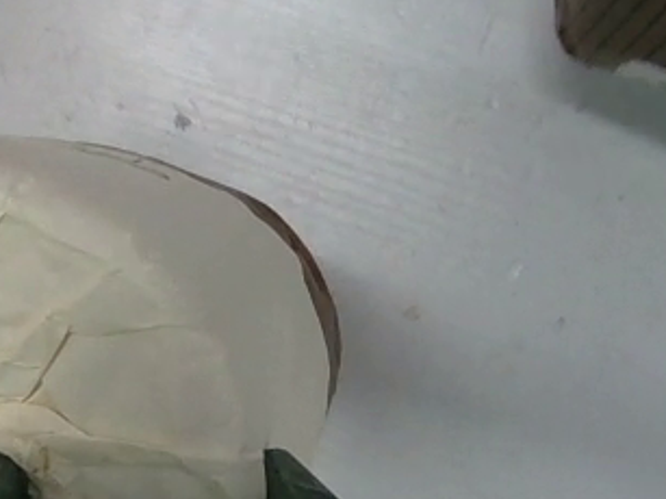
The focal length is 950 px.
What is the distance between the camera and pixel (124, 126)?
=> 302 millimeters
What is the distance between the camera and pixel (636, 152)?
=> 301 millimeters
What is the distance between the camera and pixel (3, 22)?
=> 302 millimeters
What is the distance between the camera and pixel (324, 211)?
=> 302 millimeters
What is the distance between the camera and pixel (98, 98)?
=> 302 millimeters
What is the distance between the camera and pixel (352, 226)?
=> 302 millimeters
